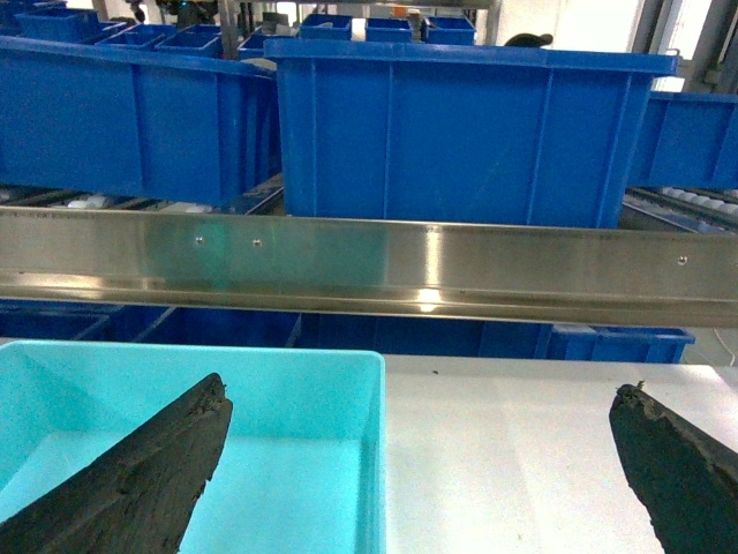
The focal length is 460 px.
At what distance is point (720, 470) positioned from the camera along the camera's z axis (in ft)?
0.24

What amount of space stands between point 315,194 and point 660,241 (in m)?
0.33

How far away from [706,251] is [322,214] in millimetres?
370

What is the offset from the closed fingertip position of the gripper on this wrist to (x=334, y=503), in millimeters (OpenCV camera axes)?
(-45, 153, 272)

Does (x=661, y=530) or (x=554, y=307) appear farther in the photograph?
(x=554, y=307)

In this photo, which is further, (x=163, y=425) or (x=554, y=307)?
(x=554, y=307)

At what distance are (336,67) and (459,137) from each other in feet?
0.40

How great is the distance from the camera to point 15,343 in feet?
1.25

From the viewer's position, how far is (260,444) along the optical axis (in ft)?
1.38

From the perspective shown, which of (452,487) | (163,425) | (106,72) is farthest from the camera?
(106,72)

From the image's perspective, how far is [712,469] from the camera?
74mm

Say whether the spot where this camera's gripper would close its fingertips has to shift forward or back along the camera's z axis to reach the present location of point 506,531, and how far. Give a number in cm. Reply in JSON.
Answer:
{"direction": "forward", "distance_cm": 25.4}

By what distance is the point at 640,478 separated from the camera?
9.0 centimetres

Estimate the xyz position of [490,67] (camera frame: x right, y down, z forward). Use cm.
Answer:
(9.3, -18.5, 38.8)

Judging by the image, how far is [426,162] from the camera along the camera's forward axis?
42.2 centimetres

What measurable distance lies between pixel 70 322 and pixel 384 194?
1023 millimetres

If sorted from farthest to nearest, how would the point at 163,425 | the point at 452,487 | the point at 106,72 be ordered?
1. the point at 106,72
2. the point at 452,487
3. the point at 163,425

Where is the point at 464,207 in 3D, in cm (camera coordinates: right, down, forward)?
(8.0, -7.6, 43.9)

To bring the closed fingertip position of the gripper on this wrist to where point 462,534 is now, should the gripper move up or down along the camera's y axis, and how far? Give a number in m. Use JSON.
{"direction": "down", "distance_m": 0.166}

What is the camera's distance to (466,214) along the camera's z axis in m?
0.44

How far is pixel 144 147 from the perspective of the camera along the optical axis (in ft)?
1.85

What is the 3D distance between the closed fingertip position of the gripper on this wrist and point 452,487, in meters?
0.33

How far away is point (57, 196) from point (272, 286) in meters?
0.37

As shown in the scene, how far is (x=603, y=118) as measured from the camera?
15.82 inches

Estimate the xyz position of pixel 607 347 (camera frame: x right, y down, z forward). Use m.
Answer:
(0.471, 0.126, 0.955)

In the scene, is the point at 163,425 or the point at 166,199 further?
the point at 166,199

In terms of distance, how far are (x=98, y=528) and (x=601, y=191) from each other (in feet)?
1.49
